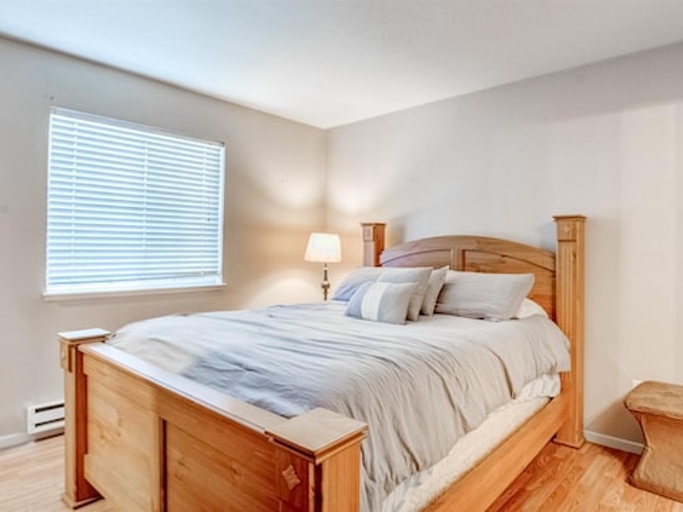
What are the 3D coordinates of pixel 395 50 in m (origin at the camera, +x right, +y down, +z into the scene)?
(0.32, -1.22, 2.65)

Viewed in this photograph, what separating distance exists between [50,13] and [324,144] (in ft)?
8.11

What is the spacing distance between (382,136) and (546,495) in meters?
2.94

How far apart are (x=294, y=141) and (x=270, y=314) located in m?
2.07

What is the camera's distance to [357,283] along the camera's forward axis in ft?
10.8

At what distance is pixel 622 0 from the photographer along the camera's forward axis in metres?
2.04

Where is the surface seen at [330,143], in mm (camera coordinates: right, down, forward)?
(-105, -1111, 4453)

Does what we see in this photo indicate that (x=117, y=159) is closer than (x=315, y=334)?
No

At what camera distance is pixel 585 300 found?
2727 millimetres

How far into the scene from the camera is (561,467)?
93.4 inches

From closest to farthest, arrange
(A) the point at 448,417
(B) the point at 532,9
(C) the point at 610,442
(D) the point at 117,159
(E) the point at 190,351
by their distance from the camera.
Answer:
(A) the point at 448,417
(E) the point at 190,351
(B) the point at 532,9
(C) the point at 610,442
(D) the point at 117,159

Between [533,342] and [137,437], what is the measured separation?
186cm

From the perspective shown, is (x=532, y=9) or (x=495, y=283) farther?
(x=495, y=283)

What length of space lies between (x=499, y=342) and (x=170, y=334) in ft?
4.87

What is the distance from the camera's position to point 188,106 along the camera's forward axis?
3.50 m

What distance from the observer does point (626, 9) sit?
211 cm

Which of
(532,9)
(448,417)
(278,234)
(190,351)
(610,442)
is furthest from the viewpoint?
(278,234)

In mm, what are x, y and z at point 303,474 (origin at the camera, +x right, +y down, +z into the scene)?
(-82, 477, 992)

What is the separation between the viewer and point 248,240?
389cm

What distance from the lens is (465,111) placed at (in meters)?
3.36

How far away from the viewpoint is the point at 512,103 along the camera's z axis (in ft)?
10.2

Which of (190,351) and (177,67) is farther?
(177,67)

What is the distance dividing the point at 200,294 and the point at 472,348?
7.88 ft
